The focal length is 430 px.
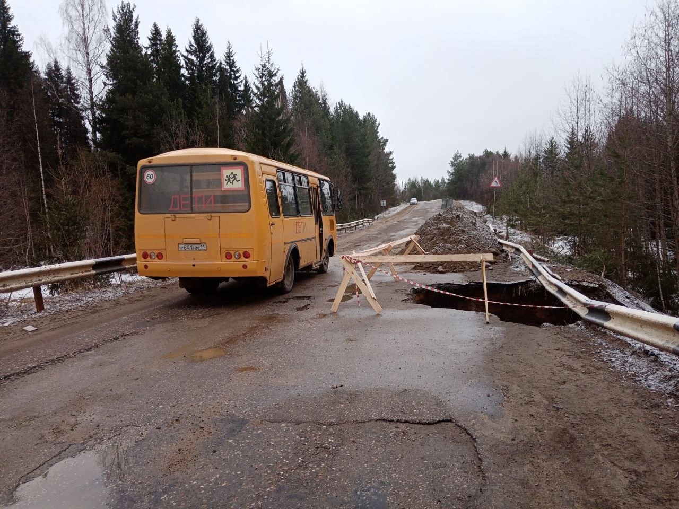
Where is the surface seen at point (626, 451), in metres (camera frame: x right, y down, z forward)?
(1.98, 1.36, 2.99)

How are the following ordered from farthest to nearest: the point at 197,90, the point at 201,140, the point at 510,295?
the point at 197,90 > the point at 201,140 > the point at 510,295

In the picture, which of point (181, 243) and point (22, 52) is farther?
point (22, 52)

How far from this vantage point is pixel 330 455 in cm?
301

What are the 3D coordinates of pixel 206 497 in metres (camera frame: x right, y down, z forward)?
(-0.80, 1.45, 2.59)

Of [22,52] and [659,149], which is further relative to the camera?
[22,52]

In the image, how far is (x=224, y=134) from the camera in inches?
1080

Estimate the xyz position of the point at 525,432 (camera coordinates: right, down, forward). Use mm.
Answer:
(1410, 1350, 3279)

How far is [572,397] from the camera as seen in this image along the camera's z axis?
3895 millimetres

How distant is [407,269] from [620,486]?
10.6m

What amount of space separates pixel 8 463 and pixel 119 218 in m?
18.0

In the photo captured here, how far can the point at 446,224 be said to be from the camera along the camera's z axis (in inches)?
604

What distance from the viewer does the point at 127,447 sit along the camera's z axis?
3182 millimetres

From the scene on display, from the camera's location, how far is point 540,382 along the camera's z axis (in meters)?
4.29

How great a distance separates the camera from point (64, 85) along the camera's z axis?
1334 inches

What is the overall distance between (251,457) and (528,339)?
13.9 ft

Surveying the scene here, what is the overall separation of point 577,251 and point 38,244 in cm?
2142

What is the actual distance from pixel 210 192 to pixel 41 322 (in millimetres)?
3499

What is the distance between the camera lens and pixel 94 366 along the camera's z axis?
493 centimetres

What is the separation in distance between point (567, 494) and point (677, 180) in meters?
17.9

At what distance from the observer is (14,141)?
26734mm

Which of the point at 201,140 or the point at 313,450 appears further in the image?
the point at 201,140

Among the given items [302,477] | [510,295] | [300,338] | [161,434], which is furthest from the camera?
[510,295]
